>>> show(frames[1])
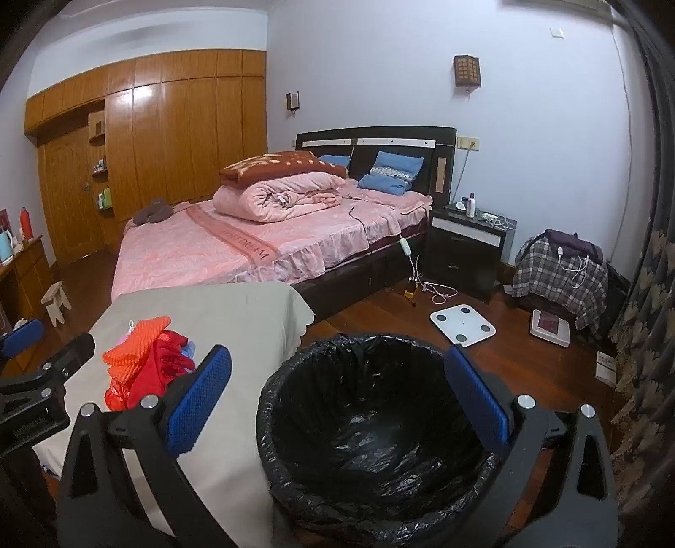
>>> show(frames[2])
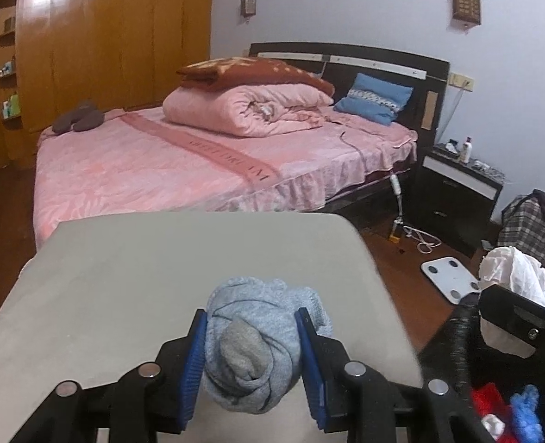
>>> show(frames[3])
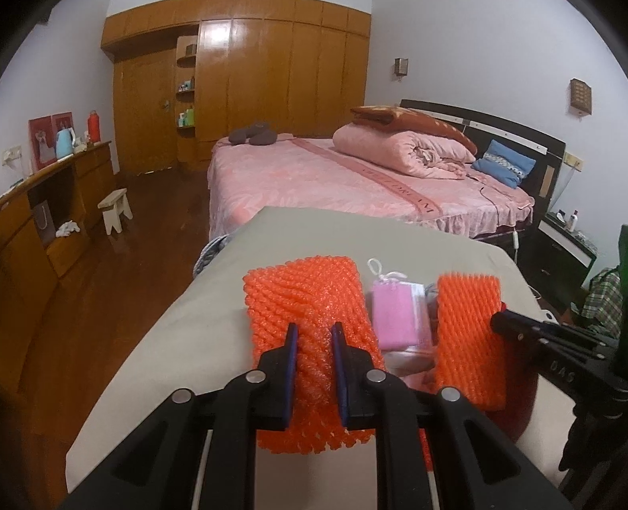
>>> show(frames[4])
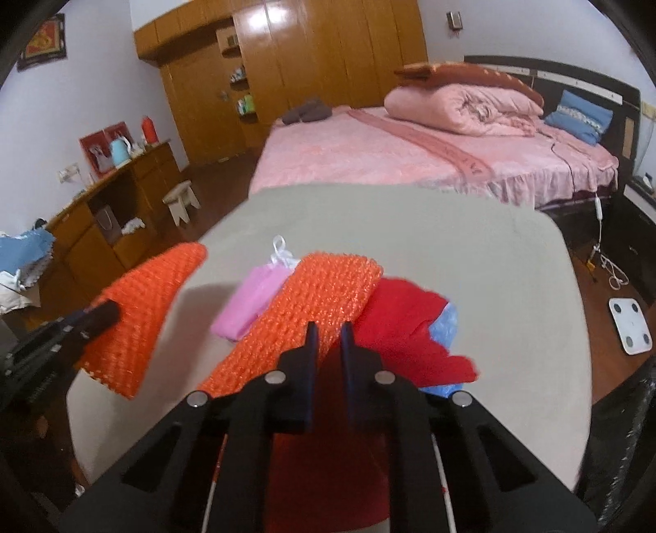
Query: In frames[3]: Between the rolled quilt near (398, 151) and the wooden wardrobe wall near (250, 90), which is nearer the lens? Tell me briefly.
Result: The rolled quilt is nearer.
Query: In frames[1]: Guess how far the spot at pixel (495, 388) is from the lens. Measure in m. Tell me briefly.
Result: That's 0.078 meters.
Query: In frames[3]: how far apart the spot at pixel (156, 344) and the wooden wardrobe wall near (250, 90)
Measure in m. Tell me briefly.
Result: Estimated: 3.107 meters.
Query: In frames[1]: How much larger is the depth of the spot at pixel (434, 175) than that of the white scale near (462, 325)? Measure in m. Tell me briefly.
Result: The spot at pixel (434, 175) is farther by 0.462 meters.
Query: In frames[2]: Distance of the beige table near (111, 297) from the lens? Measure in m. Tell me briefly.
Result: It's 0.311 meters away.
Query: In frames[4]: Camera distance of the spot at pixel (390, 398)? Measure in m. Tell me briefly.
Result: Somewhere near 0.069 meters.
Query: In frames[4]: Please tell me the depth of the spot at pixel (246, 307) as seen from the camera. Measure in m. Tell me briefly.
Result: That's 0.191 meters.
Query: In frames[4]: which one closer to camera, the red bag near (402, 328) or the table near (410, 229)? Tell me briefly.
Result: That's the red bag.
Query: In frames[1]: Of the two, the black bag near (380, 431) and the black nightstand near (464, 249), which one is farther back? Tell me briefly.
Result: I'd go with the black nightstand.
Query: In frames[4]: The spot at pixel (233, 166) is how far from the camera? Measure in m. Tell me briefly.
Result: Maybe 2.850 meters.
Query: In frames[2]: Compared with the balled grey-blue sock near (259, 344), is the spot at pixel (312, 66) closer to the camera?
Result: No
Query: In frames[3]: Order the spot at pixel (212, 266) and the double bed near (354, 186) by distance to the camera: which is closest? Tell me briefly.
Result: The spot at pixel (212, 266) is nearer.
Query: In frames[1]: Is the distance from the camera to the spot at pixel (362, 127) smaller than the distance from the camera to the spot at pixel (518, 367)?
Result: No
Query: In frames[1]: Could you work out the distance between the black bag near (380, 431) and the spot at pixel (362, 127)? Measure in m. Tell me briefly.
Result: That's roughly 2.285 meters.
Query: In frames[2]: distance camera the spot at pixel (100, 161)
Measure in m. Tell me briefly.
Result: Approximately 0.879 meters.
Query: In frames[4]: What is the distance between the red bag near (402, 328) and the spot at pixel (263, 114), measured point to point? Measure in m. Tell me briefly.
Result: Approximately 3.171 meters.
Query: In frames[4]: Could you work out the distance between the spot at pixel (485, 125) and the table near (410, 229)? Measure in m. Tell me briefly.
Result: About 0.920 meters.
